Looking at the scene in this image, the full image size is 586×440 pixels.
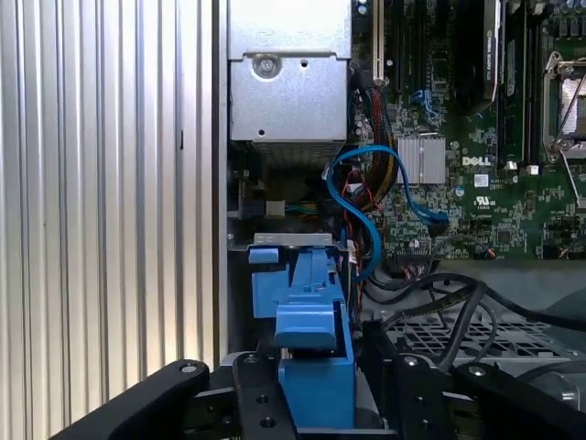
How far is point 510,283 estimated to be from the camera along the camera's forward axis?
1.161 feet

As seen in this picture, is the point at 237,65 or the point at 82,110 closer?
the point at 237,65

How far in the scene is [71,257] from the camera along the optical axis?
35.8 cm

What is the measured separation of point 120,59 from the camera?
35.6 cm

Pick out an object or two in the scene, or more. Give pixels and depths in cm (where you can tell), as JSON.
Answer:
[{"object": "loose blue wire", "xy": [368, 224]}, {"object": "disk", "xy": [311, 340], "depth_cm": 11.4}]

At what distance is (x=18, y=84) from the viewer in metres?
0.356

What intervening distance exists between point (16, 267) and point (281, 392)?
38.2 cm

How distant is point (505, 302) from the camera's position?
13.39 inches

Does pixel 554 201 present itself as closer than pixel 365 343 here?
No

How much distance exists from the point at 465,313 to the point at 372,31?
26.2 cm

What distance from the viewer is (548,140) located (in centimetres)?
33.4

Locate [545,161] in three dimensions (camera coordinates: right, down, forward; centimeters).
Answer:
(23.7, -5.9, 33.6)

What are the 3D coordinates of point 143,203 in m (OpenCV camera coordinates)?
(-0.148, -0.022, 0.360)

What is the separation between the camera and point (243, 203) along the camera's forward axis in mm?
219

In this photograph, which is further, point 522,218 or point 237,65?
point 522,218

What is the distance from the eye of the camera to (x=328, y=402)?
0.116m

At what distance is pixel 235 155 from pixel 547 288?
33.3cm

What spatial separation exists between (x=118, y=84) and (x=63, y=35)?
73 millimetres
